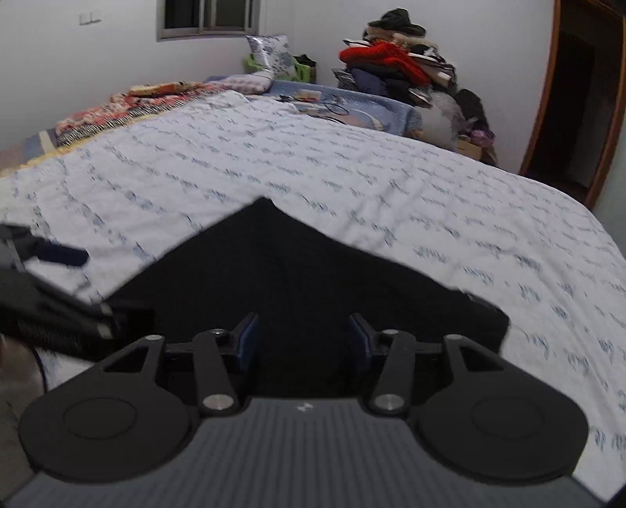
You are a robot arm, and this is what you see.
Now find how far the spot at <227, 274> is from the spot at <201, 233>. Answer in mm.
approximately 67 millimeters
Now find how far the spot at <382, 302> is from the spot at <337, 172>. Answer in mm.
approximately 299 millimeters
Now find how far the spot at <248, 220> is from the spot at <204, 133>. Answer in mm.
approximately 411 millimeters
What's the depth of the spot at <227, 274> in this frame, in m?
approximately 0.228 meters
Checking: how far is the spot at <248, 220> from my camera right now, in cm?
approximately 29.3 centimeters
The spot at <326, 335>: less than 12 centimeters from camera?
no
